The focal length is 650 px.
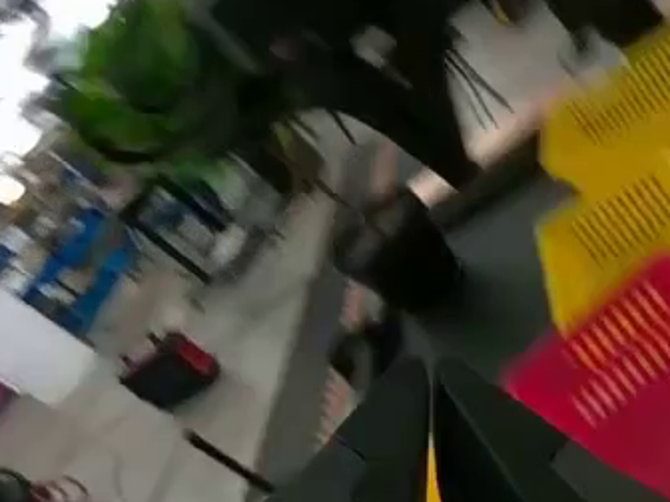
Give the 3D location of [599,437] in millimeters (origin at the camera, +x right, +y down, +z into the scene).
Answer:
(145, 103, 344)

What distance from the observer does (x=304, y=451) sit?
7.831 ft

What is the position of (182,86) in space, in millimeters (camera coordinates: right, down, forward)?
(-121, -131, 525)

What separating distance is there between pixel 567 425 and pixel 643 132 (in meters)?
0.288

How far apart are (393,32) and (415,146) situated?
50mm

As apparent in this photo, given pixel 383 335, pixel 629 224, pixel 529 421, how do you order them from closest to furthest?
pixel 529 421
pixel 629 224
pixel 383 335

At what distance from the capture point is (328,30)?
0.850 feet

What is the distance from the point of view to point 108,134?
1.746 ft

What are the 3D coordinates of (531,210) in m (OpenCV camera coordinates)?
(0.199, -0.041, 0.643)

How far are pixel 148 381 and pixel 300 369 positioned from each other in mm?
1162

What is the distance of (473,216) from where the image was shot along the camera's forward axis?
72.9cm

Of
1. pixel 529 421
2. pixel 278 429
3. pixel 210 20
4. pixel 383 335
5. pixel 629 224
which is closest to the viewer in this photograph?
pixel 529 421

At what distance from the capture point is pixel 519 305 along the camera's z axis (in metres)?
0.554

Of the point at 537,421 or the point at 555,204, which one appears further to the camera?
the point at 555,204

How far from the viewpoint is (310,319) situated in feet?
10.398

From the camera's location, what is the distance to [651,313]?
0.326 meters

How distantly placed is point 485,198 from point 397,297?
0.537ft

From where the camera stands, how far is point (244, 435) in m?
2.876

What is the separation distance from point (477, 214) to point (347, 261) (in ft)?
0.530

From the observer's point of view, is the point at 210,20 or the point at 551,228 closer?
the point at 210,20

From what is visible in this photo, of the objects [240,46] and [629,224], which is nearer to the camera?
[240,46]

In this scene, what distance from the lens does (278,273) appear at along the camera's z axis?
3.964 m

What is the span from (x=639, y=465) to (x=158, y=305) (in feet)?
16.166
